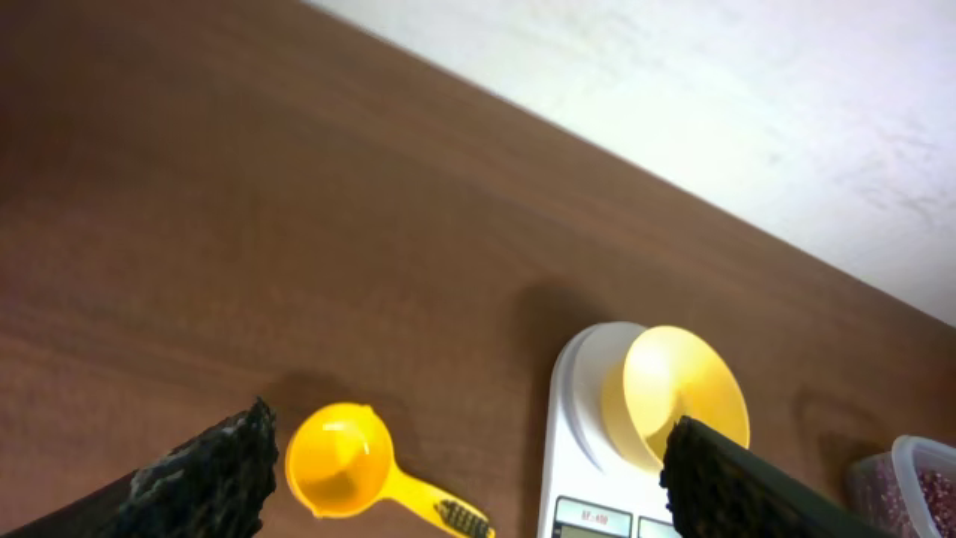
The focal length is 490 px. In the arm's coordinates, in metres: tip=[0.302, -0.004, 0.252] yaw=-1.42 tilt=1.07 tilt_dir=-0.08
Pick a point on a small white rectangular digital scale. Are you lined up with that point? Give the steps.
Small white rectangular digital scale: pixel (602, 495)
Where the gripper would land if it went straight down: (311, 532)
Offset right in the image ≈ 0.206 m
Offset up in the image ≈ 0.031 m
Image right, in the arm's axes = (cos(yaw), sin(yaw)) = (cos(-1.42), sin(-1.42)) = (0.150, -0.989)
Image up, in the arm's axes = (-sin(yaw), cos(yaw)) = (0.989, 0.150)
Move = offset right * image right + offset up * image up = 0.206 * (0.150, -0.989) + 0.031 * (0.989, 0.150) = (0.062, -0.199) m
New position = tip + move = (0.302, -0.004) + (0.062, -0.199) = (0.364, -0.203) m
Length of the move = sqrt(0.062^2 + (-0.199)^2) = 0.208 m
Lined up (within 0.02 m)? 0.208 >= 0.02, so no
